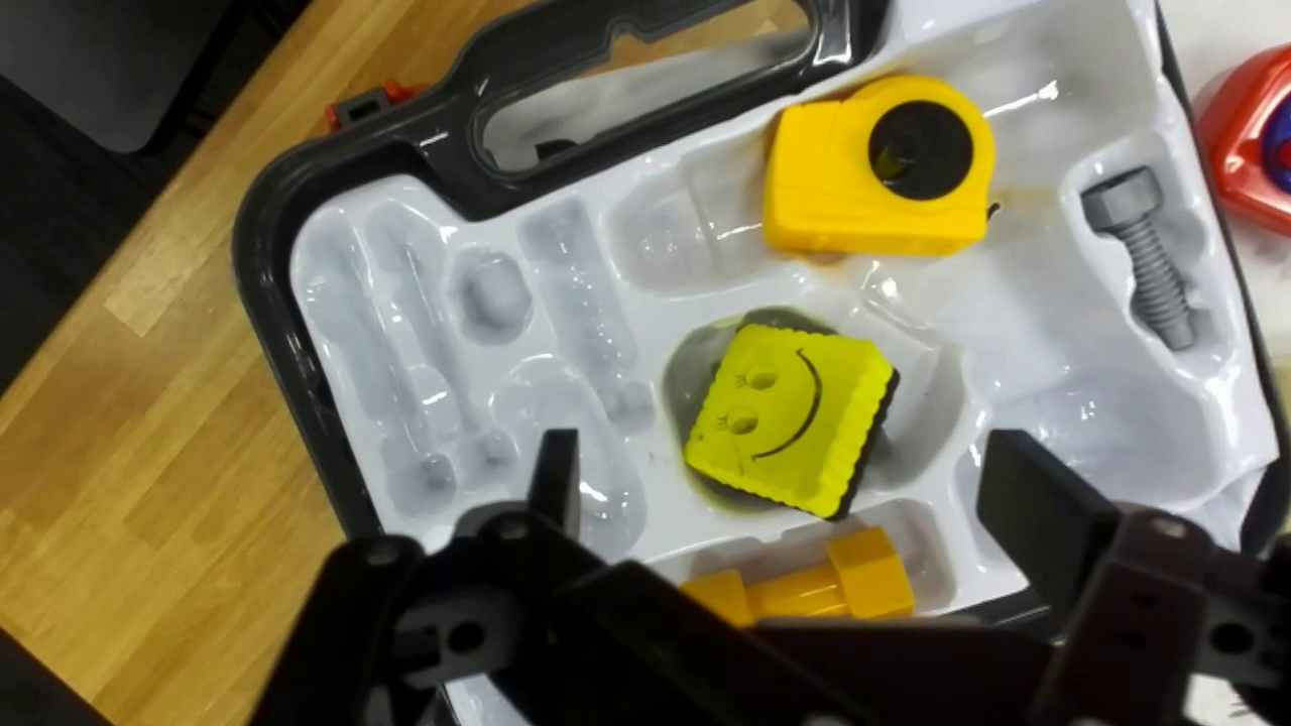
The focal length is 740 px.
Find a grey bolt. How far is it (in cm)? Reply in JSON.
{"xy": [1123, 203], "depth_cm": 20.4}
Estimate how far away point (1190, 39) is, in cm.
24.9
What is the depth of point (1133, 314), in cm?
21.8
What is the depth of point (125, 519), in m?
0.409
